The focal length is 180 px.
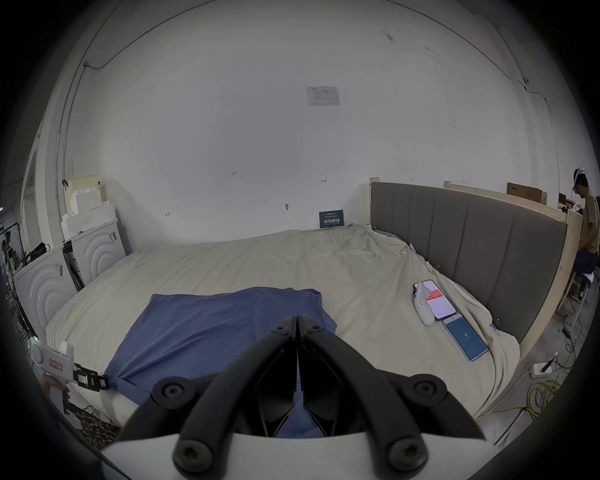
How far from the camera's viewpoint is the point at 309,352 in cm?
7.7

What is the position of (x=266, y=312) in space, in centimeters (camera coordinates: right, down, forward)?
(-9.3, 19.6, 45.0)

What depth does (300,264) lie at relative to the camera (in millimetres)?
748

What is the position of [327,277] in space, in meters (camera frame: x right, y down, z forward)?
(0.098, 0.135, 0.624)

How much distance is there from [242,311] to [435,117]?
6.434ft

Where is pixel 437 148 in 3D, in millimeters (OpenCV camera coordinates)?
(1193, -802, 1110)

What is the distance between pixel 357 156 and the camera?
3.733ft

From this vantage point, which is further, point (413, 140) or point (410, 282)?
point (413, 140)

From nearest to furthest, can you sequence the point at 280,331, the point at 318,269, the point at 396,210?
the point at 280,331 < the point at 318,269 < the point at 396,210

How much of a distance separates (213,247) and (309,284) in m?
0.783

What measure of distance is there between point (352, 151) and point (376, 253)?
2.607 ft

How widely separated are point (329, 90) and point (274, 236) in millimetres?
1135

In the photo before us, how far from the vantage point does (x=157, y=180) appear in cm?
108.6

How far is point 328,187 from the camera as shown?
1204 millimetres

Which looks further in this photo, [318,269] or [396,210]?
[396,210]

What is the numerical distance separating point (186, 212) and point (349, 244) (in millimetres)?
1203

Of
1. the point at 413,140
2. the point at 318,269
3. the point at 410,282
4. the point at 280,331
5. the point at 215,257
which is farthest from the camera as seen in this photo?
the point at 413,140

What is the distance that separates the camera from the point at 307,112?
1021mm

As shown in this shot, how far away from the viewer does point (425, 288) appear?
0.410 meters

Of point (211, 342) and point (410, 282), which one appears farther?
point (410, 282)

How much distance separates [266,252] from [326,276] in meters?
0.405

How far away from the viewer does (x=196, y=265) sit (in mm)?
817

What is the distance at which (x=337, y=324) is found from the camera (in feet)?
1.378
